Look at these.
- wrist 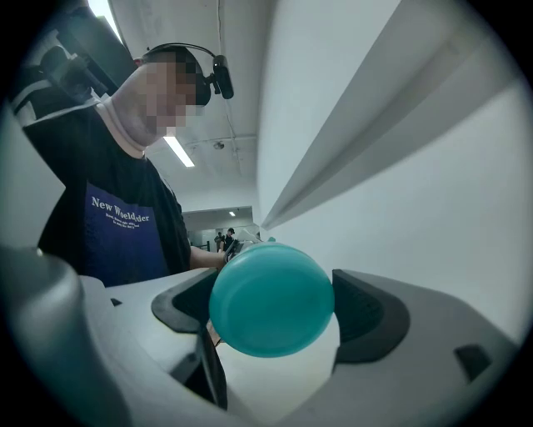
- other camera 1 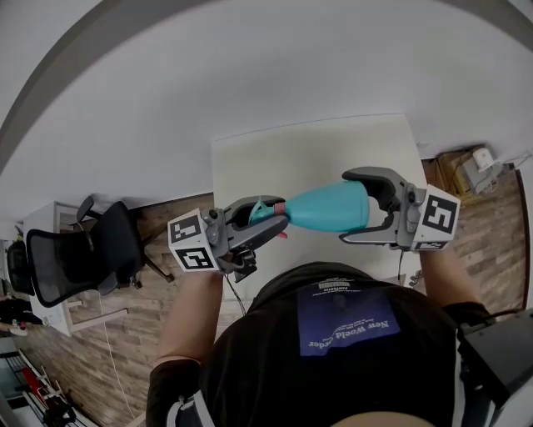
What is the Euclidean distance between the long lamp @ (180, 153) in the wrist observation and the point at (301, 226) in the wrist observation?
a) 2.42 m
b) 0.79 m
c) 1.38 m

a) 2.42 m

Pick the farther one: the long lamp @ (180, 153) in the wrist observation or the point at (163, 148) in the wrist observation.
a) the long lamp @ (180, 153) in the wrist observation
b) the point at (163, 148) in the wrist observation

b) the point at (163, 148) in the wrist observation

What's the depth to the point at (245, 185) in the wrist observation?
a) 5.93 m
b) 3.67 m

b) 3.67 m

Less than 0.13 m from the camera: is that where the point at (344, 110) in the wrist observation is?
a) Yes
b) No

b) No

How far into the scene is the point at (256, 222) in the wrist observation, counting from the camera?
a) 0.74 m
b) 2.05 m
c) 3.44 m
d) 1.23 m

c) 3.44 m

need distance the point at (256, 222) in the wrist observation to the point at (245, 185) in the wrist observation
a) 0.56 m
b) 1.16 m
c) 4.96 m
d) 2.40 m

b) 1.16 m

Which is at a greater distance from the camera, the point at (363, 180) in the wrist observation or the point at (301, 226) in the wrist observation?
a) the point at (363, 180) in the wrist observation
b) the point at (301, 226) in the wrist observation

b) the point at (301, 226) in the wrist observation

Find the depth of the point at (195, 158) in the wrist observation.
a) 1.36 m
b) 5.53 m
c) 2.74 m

c) 2.74 m

